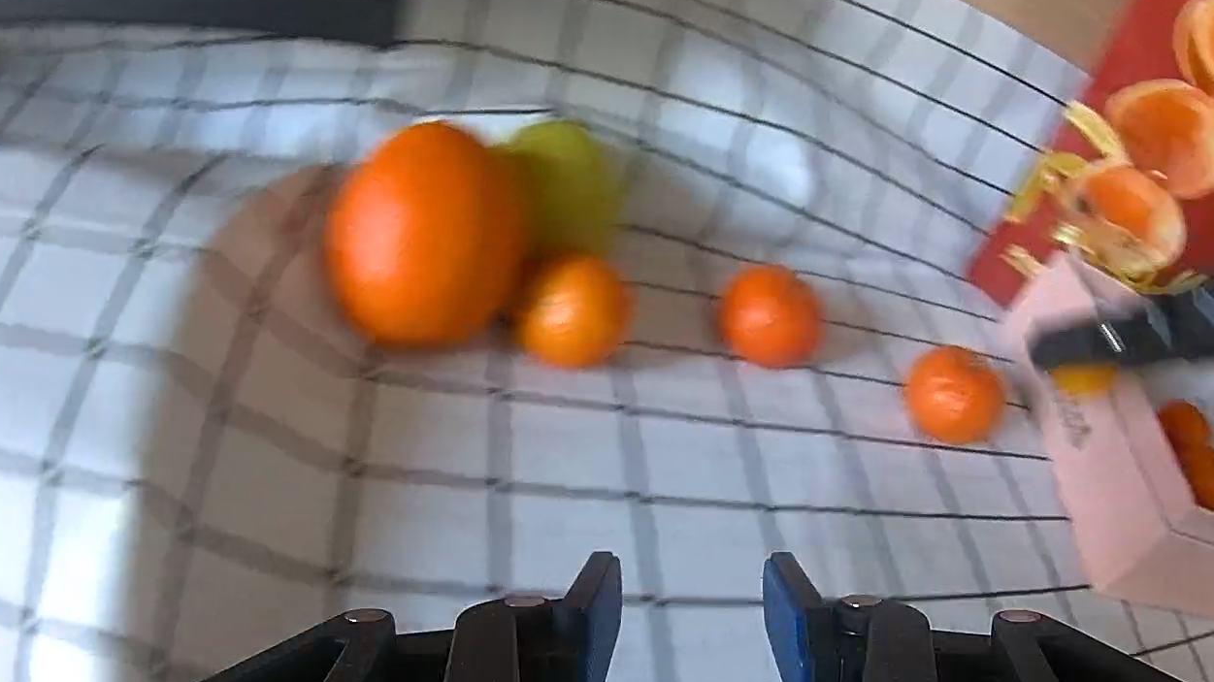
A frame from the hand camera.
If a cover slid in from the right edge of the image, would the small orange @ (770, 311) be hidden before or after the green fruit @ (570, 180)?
Before.
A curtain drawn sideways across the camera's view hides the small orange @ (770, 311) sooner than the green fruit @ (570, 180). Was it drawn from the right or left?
Right.
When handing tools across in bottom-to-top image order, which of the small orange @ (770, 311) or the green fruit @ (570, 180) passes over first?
The small orange.
